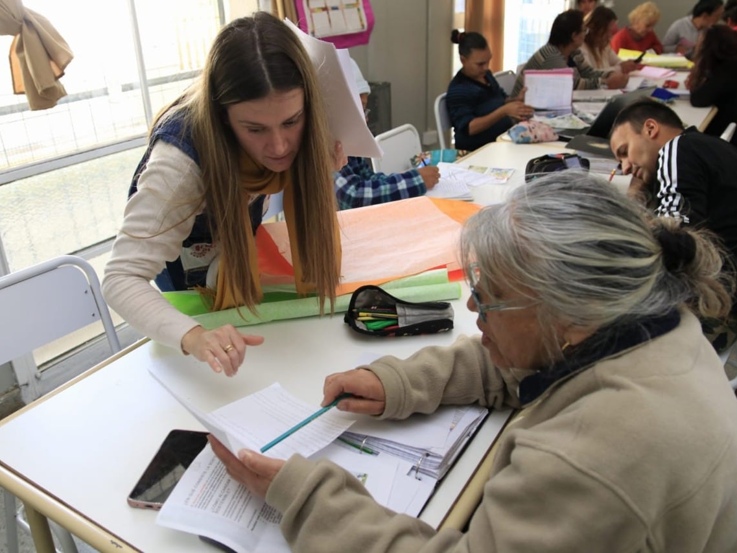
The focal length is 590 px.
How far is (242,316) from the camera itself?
134 centimetres

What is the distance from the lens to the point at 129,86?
2635mm

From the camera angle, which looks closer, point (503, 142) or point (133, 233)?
point (133, 233)

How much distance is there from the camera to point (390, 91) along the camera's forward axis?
4.49 meters

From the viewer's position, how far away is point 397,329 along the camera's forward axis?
1277mm

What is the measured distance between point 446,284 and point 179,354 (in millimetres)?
634

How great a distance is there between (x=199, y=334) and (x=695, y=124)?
318cm

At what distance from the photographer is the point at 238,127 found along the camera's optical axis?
1.21 m

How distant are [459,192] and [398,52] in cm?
272

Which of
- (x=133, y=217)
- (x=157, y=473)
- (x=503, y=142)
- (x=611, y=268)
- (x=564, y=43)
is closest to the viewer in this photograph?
(x=611, y=268)

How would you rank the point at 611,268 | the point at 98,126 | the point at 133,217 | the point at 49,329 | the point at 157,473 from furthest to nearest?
the point at 98,126 > the point at 49,329 > the point at 133,217 > the point at 157,473 > the point at 611,268

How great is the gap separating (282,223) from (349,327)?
1.64 ft

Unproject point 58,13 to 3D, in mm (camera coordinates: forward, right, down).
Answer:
(2235, -1189, -1007)

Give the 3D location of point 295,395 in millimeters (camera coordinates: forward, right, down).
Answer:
(1104, -136, 224)

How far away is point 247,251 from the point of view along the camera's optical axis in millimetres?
1309

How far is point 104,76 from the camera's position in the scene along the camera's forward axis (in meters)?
2.50

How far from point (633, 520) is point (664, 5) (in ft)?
27.6

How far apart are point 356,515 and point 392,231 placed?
1.08 m

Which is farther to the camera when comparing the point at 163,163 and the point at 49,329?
the point at 49,329

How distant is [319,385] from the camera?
1135mm

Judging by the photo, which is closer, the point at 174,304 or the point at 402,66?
the point at 174,304

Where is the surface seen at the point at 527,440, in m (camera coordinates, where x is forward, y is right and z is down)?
(0.66, 0.18, 0.18)

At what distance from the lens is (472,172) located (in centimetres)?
249
